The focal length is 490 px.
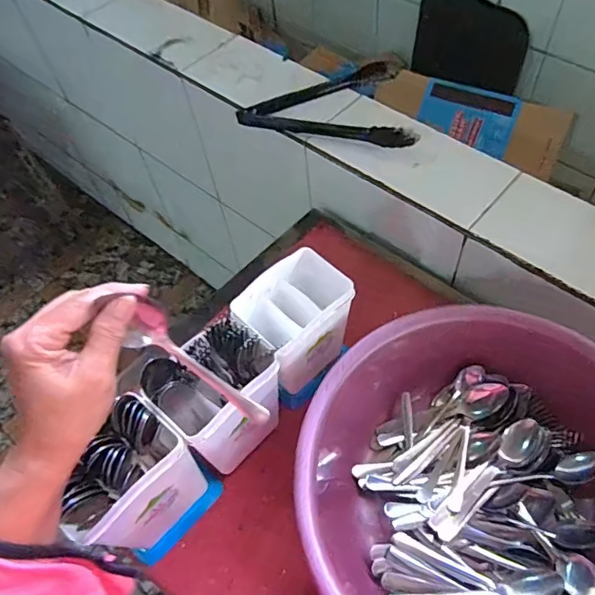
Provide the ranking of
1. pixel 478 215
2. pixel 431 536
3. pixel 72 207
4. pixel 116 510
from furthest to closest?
pixel 72 207 → pixel 478 215 → pixel 431 536 → pixel 116 510

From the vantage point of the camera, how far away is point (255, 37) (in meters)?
2.121

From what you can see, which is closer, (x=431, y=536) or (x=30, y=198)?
(x=431, y=536)

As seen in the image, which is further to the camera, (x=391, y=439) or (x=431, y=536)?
(x=391, y=439)

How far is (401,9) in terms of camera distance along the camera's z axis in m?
1.686

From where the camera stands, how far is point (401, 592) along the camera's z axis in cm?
49.7

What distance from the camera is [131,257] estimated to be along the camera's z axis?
1.825 m

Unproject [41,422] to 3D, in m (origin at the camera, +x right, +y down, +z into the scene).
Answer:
(-0.144, 0.072, 0.288)

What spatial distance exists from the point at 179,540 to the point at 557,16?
1543mm

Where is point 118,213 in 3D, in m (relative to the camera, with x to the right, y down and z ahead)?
(-0.633, -0.291, 1.859)

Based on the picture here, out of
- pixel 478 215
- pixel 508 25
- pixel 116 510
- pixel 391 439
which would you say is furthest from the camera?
pixel 508 25

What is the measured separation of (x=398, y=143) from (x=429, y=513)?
53.3 centimetres

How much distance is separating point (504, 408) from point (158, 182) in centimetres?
136.4

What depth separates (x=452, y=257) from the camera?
734mm

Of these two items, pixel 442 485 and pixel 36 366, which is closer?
pixel 36 366

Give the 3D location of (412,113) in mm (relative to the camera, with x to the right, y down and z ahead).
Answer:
(336, -523, 1438)

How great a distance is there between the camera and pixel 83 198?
6.164ft

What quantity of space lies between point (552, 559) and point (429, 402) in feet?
0.730

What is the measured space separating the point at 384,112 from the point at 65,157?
4.629 ft

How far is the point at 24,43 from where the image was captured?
1540 mm

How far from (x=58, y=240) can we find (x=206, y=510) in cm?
156.3

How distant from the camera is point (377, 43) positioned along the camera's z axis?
1.805 m

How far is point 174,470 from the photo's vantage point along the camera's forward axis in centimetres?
49.2
